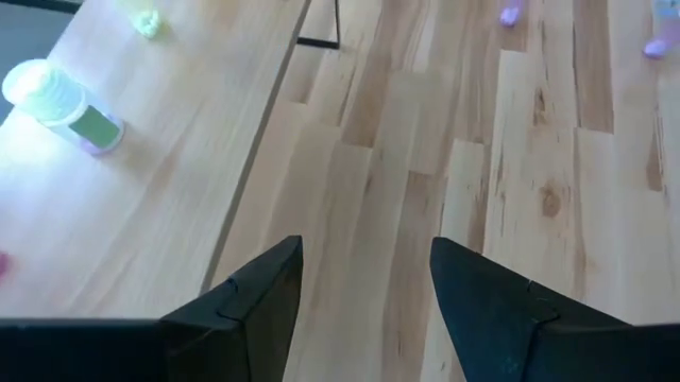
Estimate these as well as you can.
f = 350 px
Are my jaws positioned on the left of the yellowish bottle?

no

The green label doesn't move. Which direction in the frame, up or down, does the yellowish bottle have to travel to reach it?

down

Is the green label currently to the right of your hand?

no

